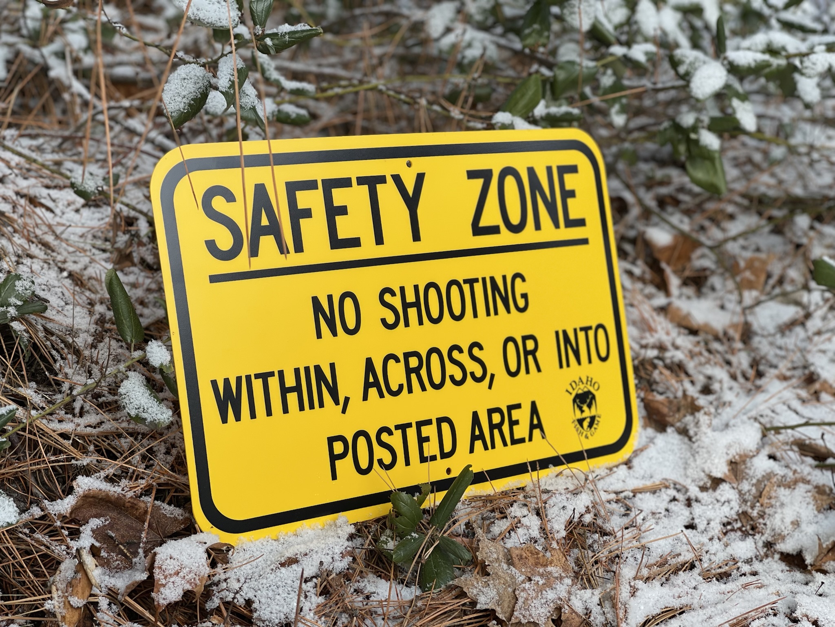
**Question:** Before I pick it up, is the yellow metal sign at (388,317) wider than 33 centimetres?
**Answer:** yep

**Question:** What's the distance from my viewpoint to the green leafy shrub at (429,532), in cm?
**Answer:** 62

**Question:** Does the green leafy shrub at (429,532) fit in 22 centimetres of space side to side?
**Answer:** yep

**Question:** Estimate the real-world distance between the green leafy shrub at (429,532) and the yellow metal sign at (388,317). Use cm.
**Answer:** 20

